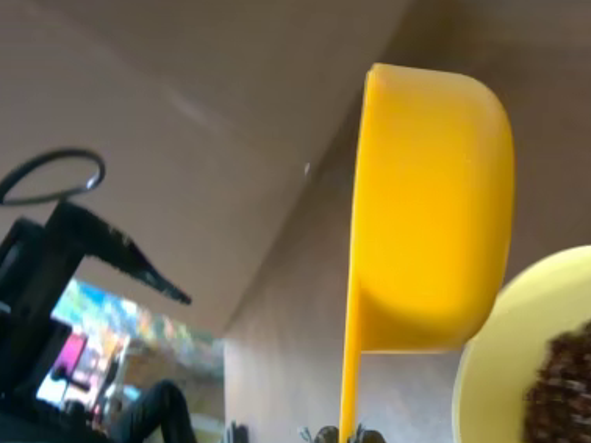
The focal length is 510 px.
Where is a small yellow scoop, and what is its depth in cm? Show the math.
Location: (435, 149)
Opposite edges: (351, 256), (504, 267)
Apparent size = sqrt((504 - 351)**2 + (267 - 256)**2) = 153 px
Actual size ~ 3.1 cm
Depth = focal length * actual size / apparent size = 510 * 3.1 / 153 = 10.3 cm
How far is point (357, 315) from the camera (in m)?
0.097
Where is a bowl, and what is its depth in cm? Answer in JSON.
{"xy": [588, 282], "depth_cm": 23.2}
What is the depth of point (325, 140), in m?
0.942
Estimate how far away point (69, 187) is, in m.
0.869
